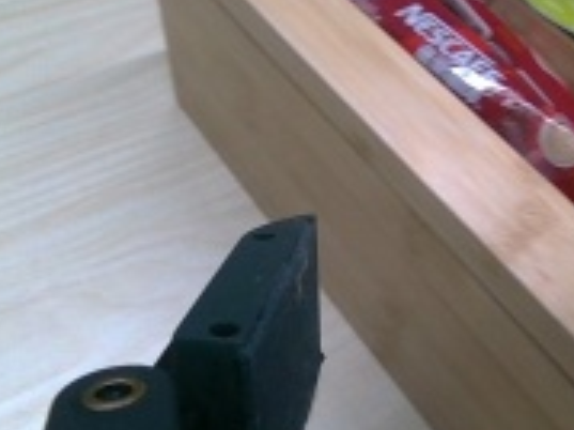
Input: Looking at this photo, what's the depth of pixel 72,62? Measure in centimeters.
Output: Depth: 31 cm.
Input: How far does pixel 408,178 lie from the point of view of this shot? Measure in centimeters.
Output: Maybe 15 cm.
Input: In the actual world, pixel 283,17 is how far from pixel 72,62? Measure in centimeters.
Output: Somewhere around 15 cm.
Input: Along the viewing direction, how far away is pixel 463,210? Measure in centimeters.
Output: Pixel 463,210 sits about 14 cm away.
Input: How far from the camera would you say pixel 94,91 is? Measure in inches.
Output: Somewhere near 12 in.
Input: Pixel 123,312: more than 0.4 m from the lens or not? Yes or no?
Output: No.
